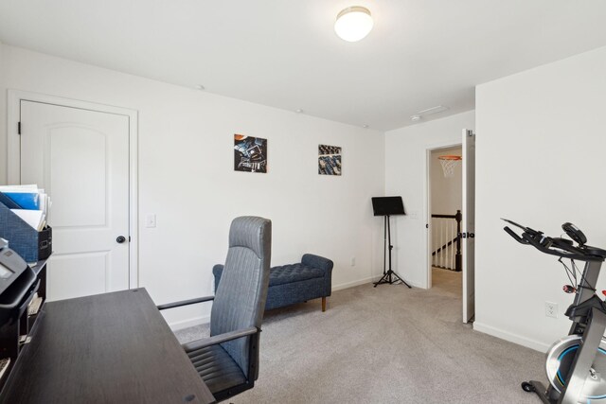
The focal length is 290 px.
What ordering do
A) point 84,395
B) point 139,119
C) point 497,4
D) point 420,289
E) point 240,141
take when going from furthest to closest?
point 420,289
point 240,141
point 139,119
point 497,4
point 84,395

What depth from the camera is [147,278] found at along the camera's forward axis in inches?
107

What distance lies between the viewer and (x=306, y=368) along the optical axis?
221 centimetres

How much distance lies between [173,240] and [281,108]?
2.01 m

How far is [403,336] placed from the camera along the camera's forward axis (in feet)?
8.98

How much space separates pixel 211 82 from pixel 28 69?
1.37 metres

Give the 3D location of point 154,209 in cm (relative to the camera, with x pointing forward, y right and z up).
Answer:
(277, -143, -7)

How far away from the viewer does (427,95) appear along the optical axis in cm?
312

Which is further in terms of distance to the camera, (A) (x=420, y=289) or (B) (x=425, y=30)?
(A) (x=420, y=289)

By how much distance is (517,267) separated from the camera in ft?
8.47

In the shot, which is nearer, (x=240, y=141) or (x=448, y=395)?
(x=448, y=395)

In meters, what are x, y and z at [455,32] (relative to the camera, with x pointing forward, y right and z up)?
(1.97, 1.05, 1.16)

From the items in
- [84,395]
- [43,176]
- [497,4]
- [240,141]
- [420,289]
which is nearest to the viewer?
[84,395]

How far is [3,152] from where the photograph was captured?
2143 mm

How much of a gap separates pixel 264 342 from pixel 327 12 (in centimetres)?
265

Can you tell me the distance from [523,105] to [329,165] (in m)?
2.25

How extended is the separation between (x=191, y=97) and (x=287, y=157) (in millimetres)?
1298

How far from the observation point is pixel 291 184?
12.3ft

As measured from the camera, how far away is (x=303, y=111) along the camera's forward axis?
146 inches

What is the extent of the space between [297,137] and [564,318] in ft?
10.5

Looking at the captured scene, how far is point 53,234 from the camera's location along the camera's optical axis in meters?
2.32

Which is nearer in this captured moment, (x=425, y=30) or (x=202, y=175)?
(x=425, y=30)

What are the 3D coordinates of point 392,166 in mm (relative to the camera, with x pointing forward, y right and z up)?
(4680, 1455, 585)
